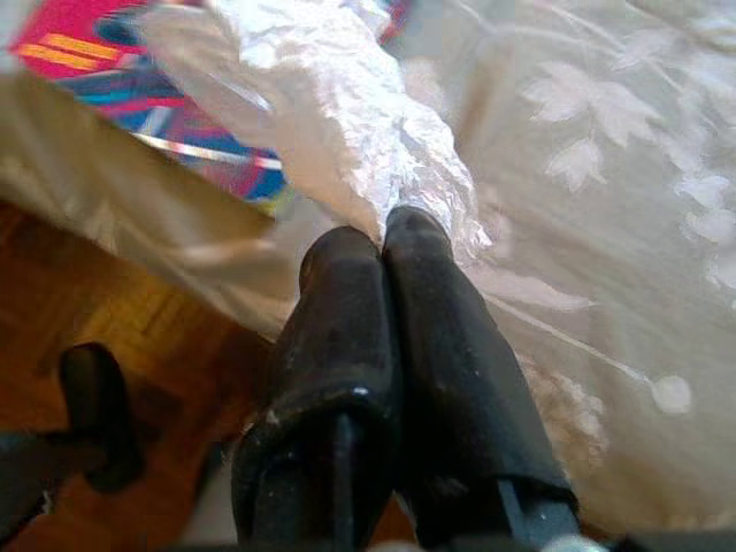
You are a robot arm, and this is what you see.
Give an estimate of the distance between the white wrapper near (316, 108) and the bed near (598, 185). A string stretched from the white wrapper near (316, 108) to the bed near (598, 185) would measure 20.2 cm.
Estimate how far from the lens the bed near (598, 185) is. The bed near (598, 185) appears at a camera distance of 24.9 cm.
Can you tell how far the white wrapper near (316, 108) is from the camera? The z-distance from the camera to the white wrapper near (316, 108) is 10.0 cm.
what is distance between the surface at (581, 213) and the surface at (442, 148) Going straight from the surface at (581, 213) to the surface at (442, 148) covers 16.0 cm.
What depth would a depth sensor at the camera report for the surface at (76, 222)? The camera is separated from the surface at (76, 222) by 25.9 cm.
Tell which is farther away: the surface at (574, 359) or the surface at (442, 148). In terms of distance to the camera, between the surface at (574, 359) and the surface at (442, 148) the larger belongs to the surface at (574, 359).
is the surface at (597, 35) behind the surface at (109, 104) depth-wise Yes
